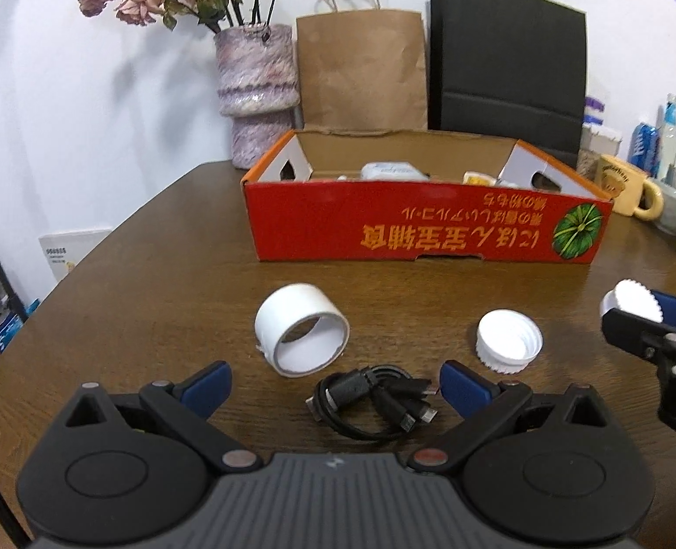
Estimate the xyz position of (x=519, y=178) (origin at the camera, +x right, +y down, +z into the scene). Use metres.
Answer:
(0.248, -0.132, 0.384)

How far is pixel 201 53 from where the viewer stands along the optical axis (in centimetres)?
48.4

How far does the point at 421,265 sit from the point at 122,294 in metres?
0.258

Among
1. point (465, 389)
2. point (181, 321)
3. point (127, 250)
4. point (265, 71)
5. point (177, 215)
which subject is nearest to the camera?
point (465, 389)

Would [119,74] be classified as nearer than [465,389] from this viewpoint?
No

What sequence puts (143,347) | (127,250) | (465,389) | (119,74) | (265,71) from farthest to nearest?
1. (119,74)
2. (265,71)
3. (127,250)
4. (143,347)
5. (465,389)

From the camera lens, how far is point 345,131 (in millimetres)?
415

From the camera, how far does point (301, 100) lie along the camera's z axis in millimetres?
495

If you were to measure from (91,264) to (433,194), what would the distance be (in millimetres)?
352

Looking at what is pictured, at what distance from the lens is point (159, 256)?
0.291 metres

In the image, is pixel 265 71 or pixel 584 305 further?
pixel 265 71

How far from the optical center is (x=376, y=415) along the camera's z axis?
15.1 cm

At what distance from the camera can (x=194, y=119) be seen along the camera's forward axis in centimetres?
56.5

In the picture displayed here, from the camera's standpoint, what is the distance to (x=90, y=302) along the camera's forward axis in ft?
0.763

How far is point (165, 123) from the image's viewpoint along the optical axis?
57.1 cm

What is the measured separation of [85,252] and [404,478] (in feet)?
3.491

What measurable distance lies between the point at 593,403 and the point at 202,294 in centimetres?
24.9

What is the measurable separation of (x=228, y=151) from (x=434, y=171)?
0.407 m

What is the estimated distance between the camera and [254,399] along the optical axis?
6.35 inches

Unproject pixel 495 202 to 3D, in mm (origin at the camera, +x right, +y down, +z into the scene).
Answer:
(121, -56, 226)

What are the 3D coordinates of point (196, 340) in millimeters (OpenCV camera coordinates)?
(-93, 43, 198)

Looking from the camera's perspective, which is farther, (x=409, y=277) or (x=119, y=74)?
(x=119, y=74)
